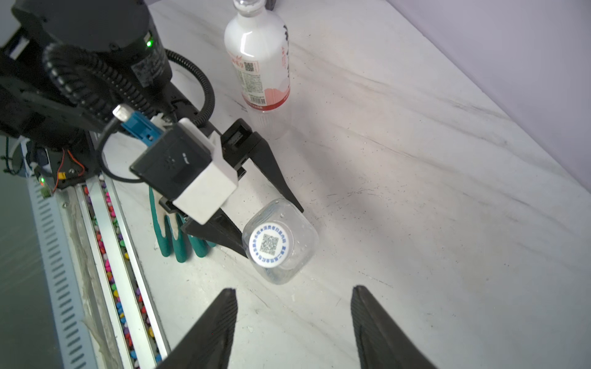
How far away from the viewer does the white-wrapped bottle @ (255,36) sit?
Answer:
Around 21.8cm.
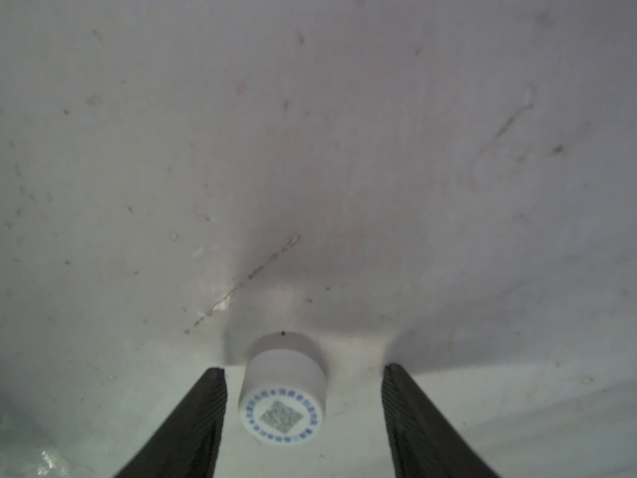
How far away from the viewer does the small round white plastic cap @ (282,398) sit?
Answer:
Around 9.1cm.
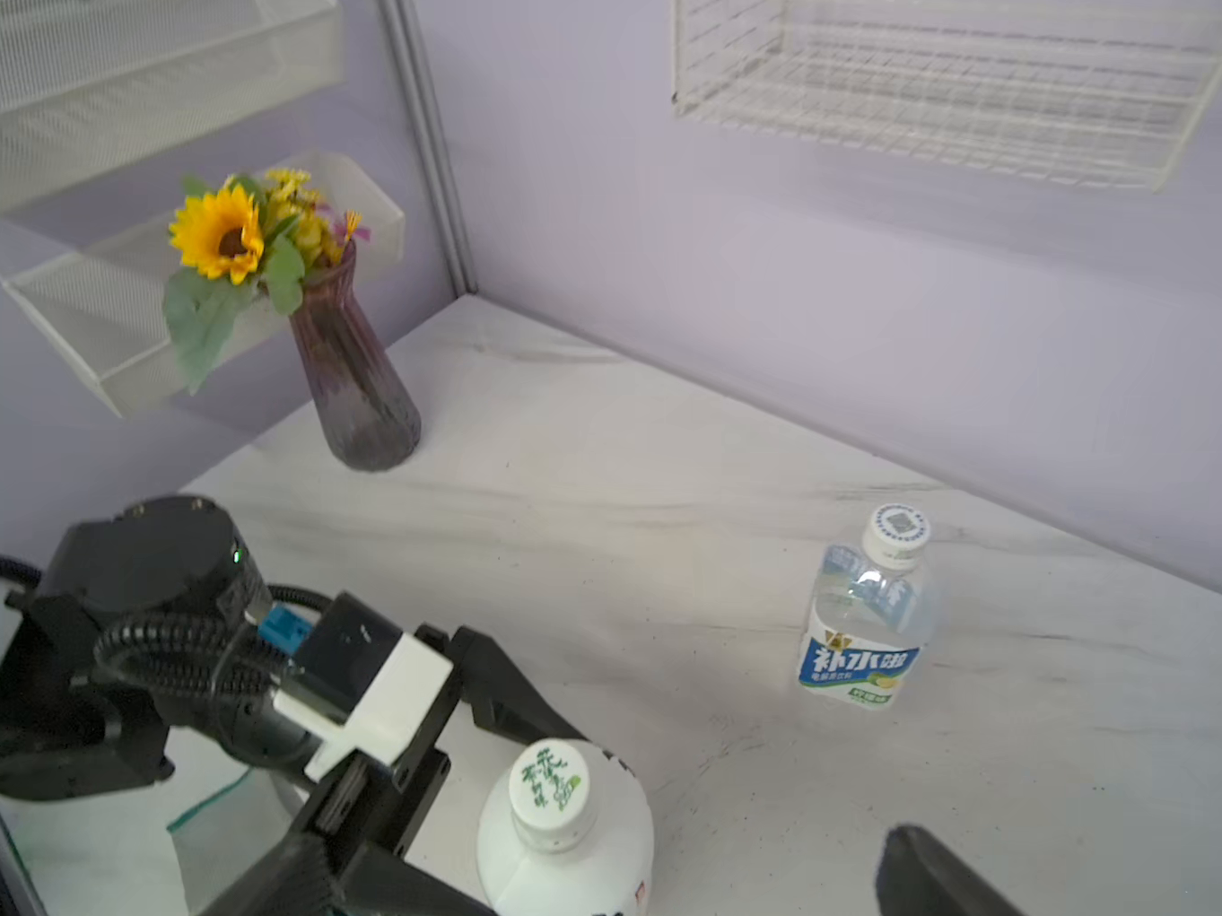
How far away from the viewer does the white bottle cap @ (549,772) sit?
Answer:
Around 21.3cm.
